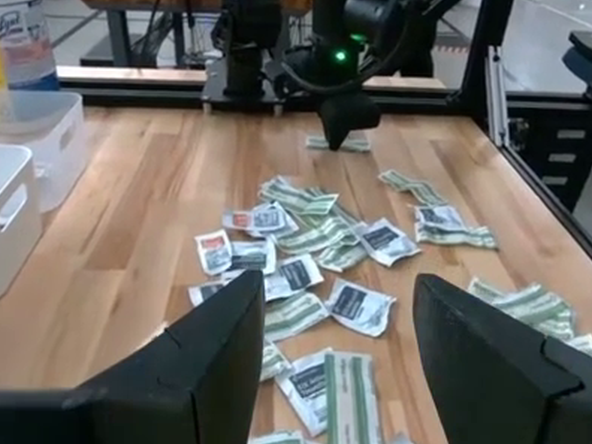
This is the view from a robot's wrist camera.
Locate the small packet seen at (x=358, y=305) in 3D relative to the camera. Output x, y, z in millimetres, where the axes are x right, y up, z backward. (46, -73, -404)
